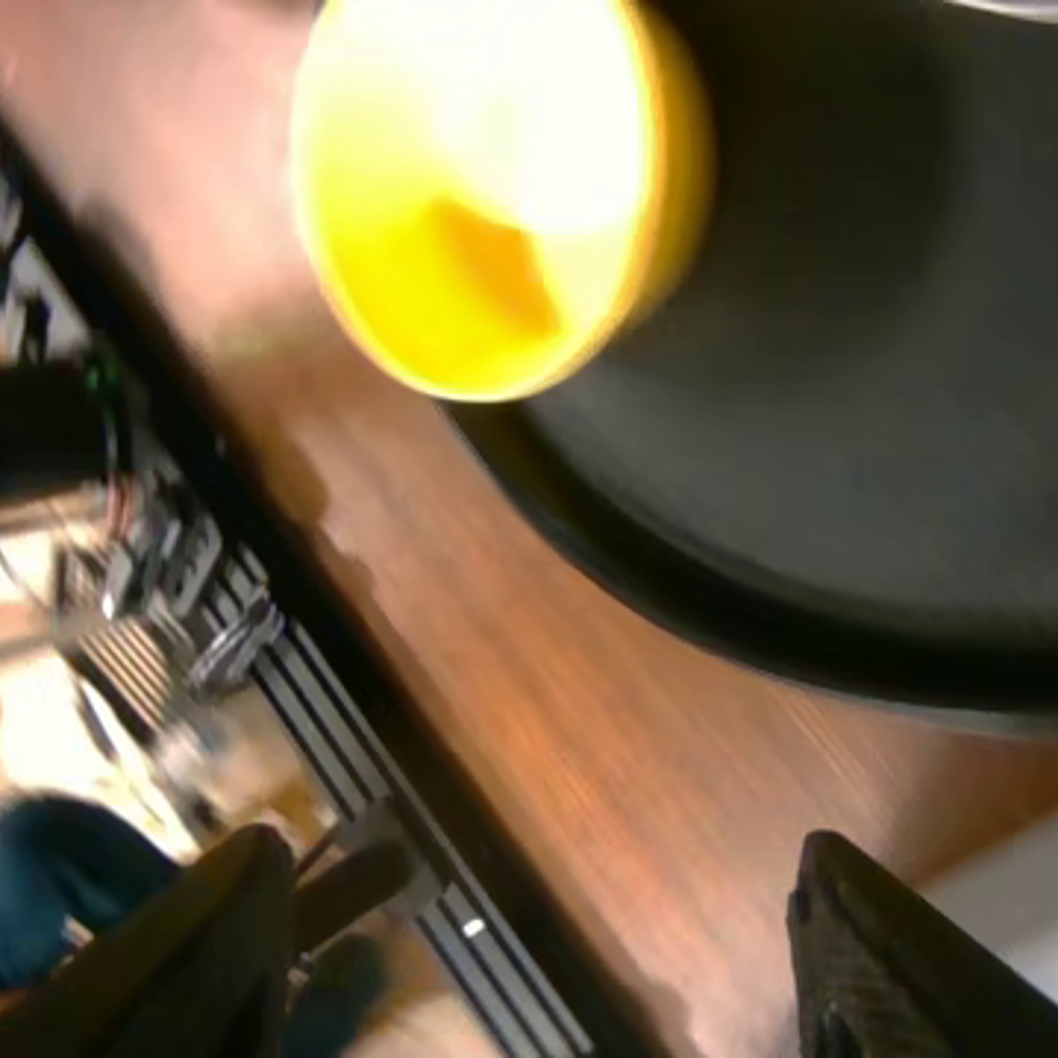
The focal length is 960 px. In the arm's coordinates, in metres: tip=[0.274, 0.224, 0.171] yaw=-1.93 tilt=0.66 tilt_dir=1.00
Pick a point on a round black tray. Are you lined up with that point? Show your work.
Round black tray: at (1024, 445)
Spot straight below the gripper: (987, 498)
Error right in the picture ≈ 0.006 m
Error up in the picture ≈ 0.014 m
Picture right, in the arm's axes = (cos(yaw), sin(yaw)) = (cos(-1.93), sin(-1.93)) = (-0.352, -0.936)
Picture up, in the arm's axes = (-sin(yaw), cos(yaw)) = (0.936, -0.352)
Move = error right × picture right + error up × picture up = 0.006 × (-0.352, -0.936) + 0.014 × (0.936, -0.352) = (0.011, -0.011) m
Target = tip + move = (0.274, 0.224) + (0.011, -0.011) = (0.285, 0.213) m
Distance to move = √(0.011² + (-0.011)²) = 0.016 m
Lined up (within 0.02 m)? 0.016 < 0.02, so yes
